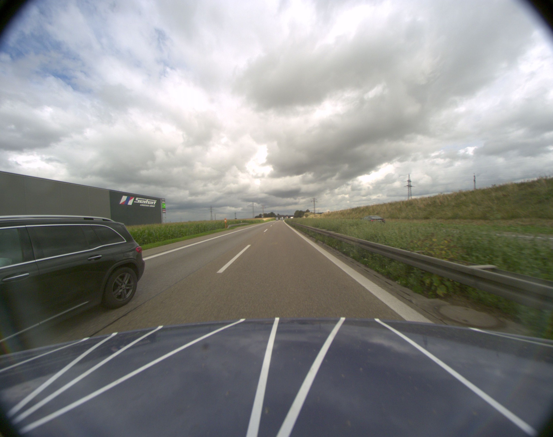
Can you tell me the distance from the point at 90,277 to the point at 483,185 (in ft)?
133

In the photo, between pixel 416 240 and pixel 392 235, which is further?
pixel 392 235

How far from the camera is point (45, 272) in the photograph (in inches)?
99.6

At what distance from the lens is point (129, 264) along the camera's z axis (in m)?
3.71

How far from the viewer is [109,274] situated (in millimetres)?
3242

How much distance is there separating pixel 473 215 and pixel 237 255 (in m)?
28.9

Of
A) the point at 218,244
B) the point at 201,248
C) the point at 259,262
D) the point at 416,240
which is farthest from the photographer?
the point at 218,244

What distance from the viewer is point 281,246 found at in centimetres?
1142

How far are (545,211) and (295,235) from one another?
72.5ft

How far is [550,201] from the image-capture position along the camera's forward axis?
57.7 ft

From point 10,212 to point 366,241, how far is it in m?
69.3

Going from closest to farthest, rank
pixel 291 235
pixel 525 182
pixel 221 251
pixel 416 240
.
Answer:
1. pixel 416 240
2. pixel 221 251
3. pixel 291 235
4. pixel 525 182

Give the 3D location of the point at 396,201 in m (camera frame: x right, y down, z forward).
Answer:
(28.55, -4.65, 46.77)

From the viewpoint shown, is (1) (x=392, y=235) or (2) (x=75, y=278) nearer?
(2) (x=75, y=278)

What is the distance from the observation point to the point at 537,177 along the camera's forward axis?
21.5 meters

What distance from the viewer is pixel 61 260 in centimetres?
268

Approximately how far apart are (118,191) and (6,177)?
2908cm

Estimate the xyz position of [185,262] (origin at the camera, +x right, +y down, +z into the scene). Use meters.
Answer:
(-3.76, 1.70, 7.88)

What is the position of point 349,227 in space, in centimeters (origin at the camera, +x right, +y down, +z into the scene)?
(382, 39, 1031)

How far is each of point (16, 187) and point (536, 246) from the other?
2892 inches

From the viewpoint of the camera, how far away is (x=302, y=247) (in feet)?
35.5

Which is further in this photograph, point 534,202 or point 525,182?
point 525,182

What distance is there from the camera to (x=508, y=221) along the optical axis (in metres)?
18.8
